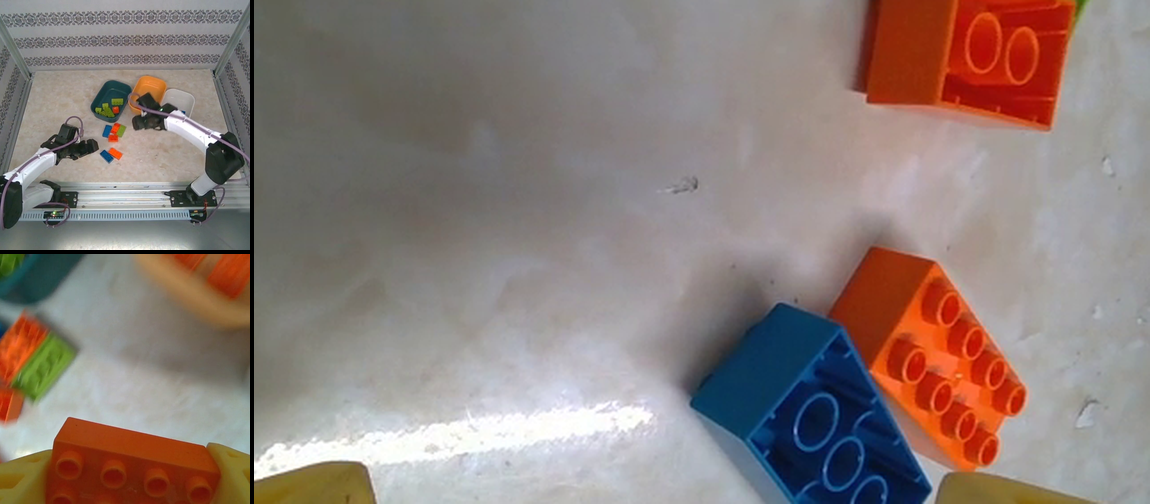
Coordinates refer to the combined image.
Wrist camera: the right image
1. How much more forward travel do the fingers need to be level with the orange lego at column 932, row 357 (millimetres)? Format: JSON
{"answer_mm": 73}
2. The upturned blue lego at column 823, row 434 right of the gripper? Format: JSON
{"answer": true}
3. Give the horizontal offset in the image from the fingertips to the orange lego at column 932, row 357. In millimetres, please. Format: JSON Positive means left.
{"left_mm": -68}
